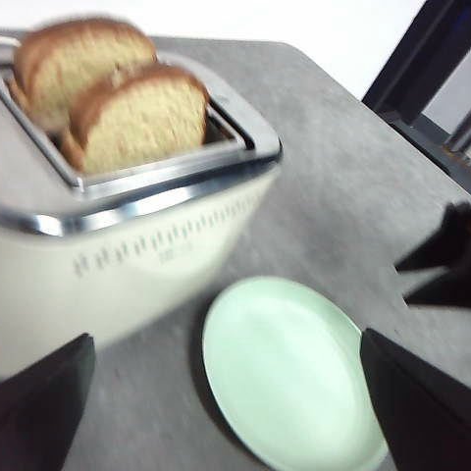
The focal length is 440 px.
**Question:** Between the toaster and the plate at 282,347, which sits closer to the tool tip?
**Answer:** the toaster

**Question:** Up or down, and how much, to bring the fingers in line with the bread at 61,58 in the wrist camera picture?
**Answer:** 7.7 cm up

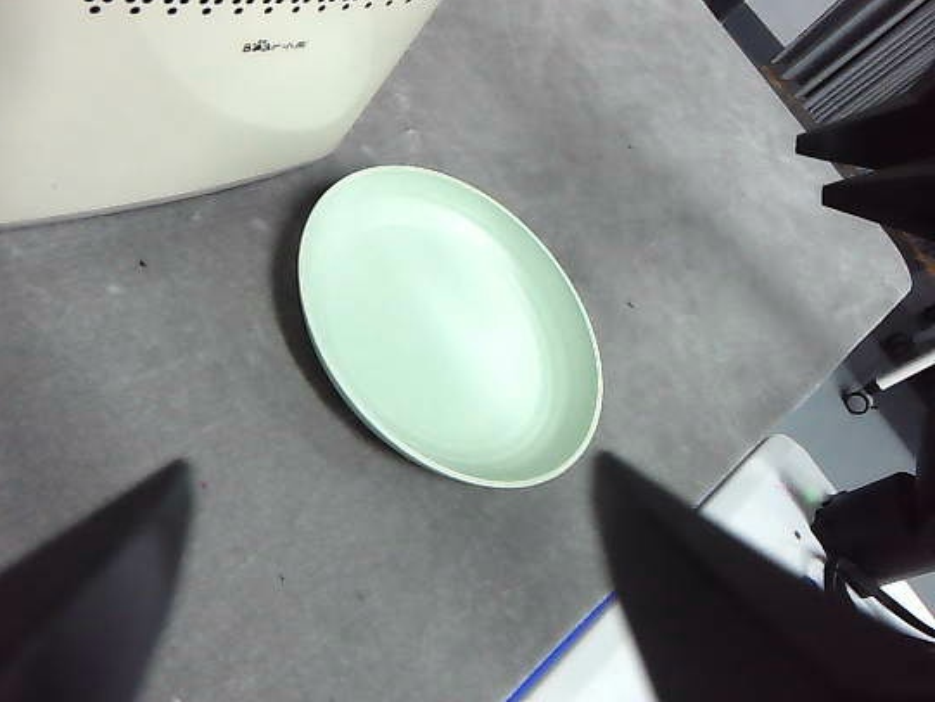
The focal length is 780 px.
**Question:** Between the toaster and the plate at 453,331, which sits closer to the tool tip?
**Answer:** the toaster

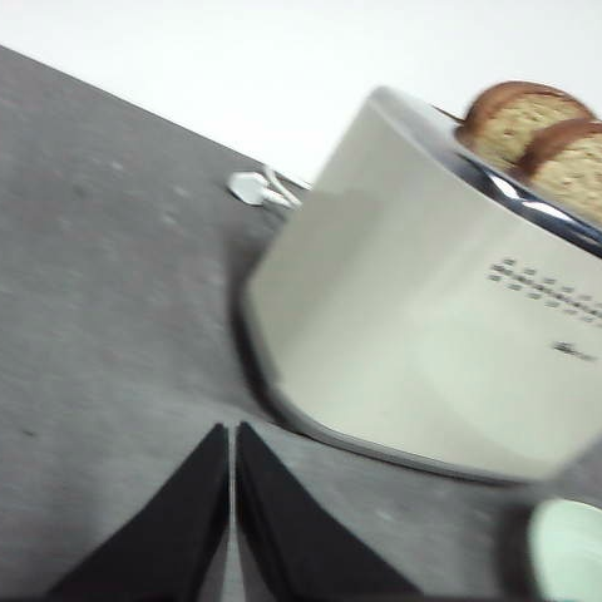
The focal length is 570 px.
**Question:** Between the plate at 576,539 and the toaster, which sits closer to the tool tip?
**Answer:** the toaster

